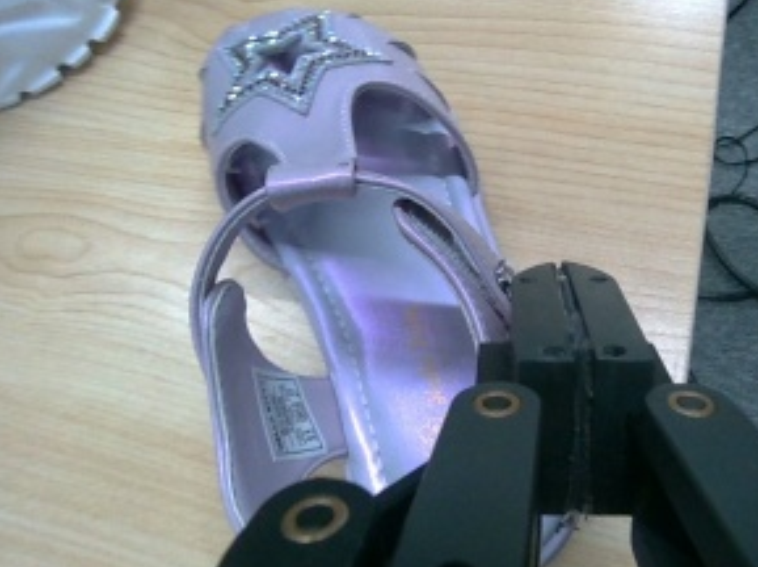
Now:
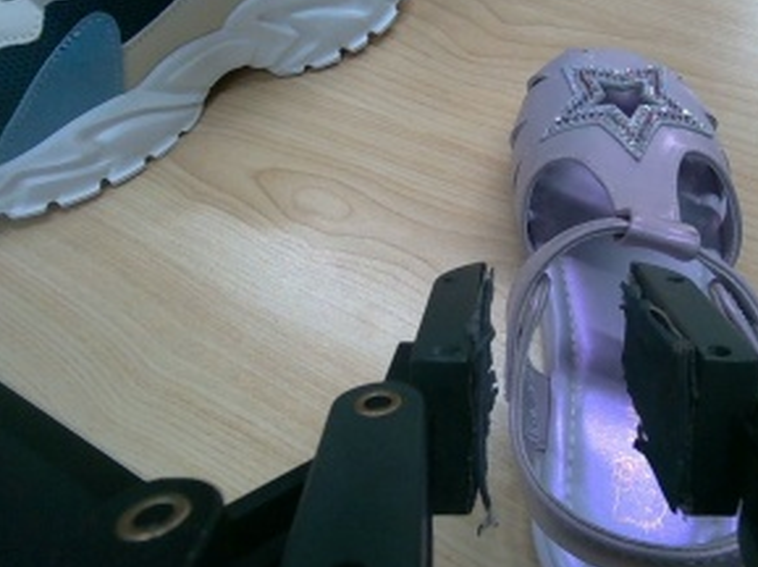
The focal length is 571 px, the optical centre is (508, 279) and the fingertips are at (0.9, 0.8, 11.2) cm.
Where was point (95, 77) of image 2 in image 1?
out of view
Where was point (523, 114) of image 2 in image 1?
[205, 109]
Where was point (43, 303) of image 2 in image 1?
out of view
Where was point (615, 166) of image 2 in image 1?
[283, 130]
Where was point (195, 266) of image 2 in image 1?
out of view
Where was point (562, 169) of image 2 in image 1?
[255, 151]
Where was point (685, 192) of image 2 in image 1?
[400, 125]
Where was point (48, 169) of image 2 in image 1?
out of view
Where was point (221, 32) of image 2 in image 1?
out of view
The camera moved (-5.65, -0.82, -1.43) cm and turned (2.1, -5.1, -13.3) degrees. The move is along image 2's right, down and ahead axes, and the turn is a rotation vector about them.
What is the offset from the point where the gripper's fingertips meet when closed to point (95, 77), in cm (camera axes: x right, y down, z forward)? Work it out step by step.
Same point in image 1: out of view, so can't triangulate
Estimated depth ≈ 19.6 cm
Right of the camera = (x − centre x) × depth ÷ focal length = (95 − 508) × 19.6 ÷ 571 = -14.2 cm
Down from the camera = (y − centre y) × depth ÷ focal length = (77 − 279) × 19.6 ÷ 571 = -6.9 cm
Offset = (right, down, depth) − fingertips = (-14.2, -6.9, 19.6) − (0.9, 0.8, 11.2) = (-15.1, -7.7, 8.4) cm
Between the fingers? no
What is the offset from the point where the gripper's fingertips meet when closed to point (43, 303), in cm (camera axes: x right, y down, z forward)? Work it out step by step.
Same point in image 1: out of view, so can't triangulate
Estimated depth ≈ 19.6 cm
Right of the camera ≈ -16.2 cm
Down from the camera ≈ 0.8 cm
Offset = (right, down, depth) − fingertips = (-16.2, 0.8, 19.6) − (0.9, 0.8, 11.2) = (-17.1, 0.0, 8.4) cm
Between the fingers? no
